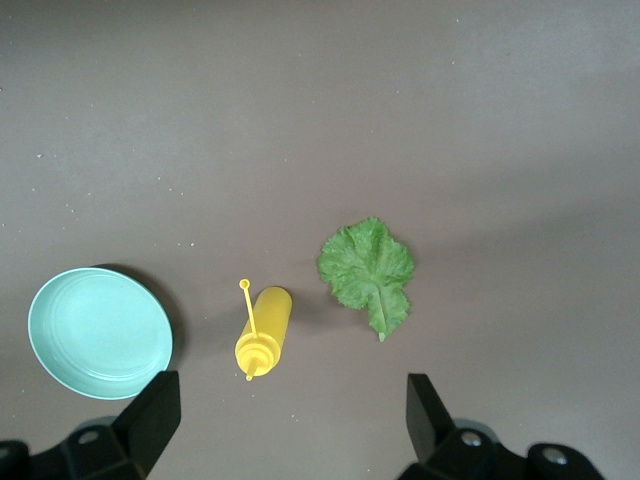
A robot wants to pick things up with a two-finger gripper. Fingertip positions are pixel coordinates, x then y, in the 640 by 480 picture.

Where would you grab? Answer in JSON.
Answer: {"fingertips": [[234, 315], [272, 375]]}

